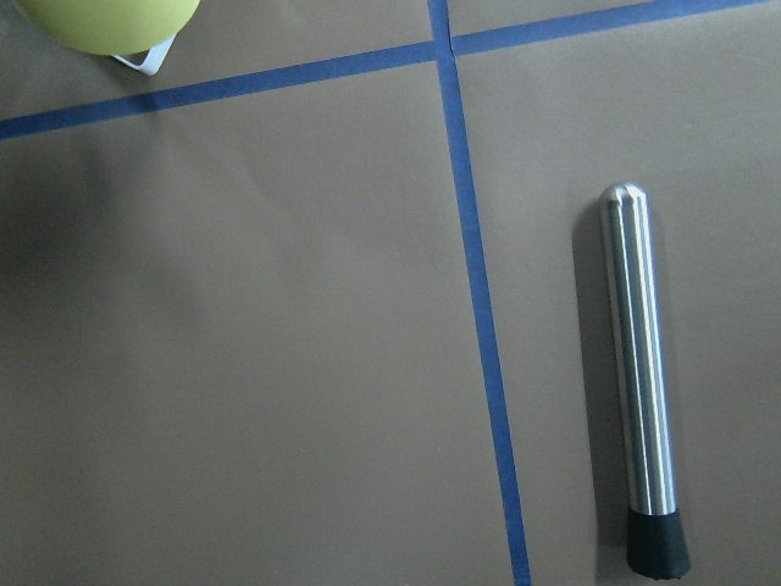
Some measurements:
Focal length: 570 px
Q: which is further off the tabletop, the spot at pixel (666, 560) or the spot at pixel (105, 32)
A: The spot at pixel (105, 32)
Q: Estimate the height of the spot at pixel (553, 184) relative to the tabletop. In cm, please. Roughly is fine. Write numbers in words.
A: Zero centimetres
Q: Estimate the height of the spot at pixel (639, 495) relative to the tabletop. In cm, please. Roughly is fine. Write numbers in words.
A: Two centimetres
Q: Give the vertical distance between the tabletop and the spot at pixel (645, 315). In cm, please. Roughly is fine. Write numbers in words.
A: Two centimetres
